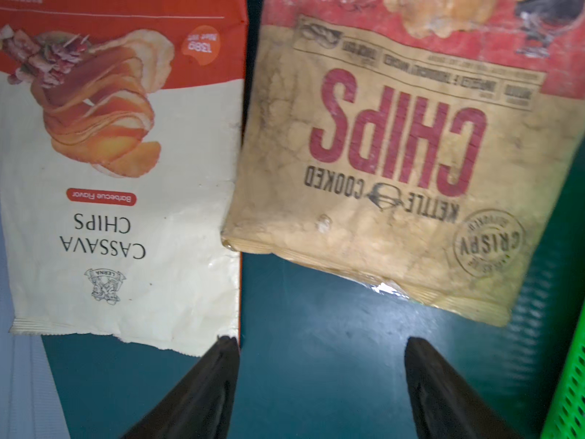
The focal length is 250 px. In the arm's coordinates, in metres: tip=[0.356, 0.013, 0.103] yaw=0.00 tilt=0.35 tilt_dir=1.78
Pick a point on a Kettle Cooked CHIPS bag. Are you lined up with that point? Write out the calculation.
Kettle Cooked CHIPS bag: at (392, 171)
Going straight down, the gripper lands at: (331, 272)
Gap right in the picture ≈ 0.040 m
Gap up in the picture ≈ 0.068 m
Picture right, in the arm's axes = (cos(yaw), sin(yaw)) = (cos(0.00), sin(0.00)) = (1.000, 0.000)
Picture up, in the arm's axes = (-sin(yaw), cos(yaw)) = (0.000, 1.000)
Move = gap right × picture right + gap up × picture up = 0.040 × (1.000, 0.000) + 0.068 × (0.000, 1.000) = (0.040, 0.068) m
Goal = tip + move = (0.356, 0.013) + (0.040, 0.068) = (0.396, 0.081) m
Distance to move = √(0.040² + 0.068²) = 0.079 m
Lined up (within 0.02 m)? 0.079 ≥ 0.02, so no
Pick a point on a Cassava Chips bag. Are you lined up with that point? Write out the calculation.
Cassava Chips bag: at (119, 228)
Going straight down, the gripper lands at: (331, 272)
Gap right in the picture ≈ -0.154 m
Gap up in the picture ≈ 0.031 m
Picture right, in the arm's axes = (cos(yaw), sin(yaw)) = (cos(0.00), sin(0.00)) = (1.000, 0.000)
Picture up, in the arm's axes = (-sin(yaw), cos(yaw)) = (0.000, 1.000)
Move = gap right × picture right + gap up × picture up = -0.154 × (1.000, 0.000) + 0.031 × (0.000, 1.000) = (-0.154, 0.031) m
Goal = tip + move = (0.356, 0.013) + (-0.154, 0.031) = (0.202, 0.044) m
Distance to move = √((-0.154)² + 0.031²) = 0.157 m
Lined up (within 0.02 m)? 0.157 ≥ 0.02, so no
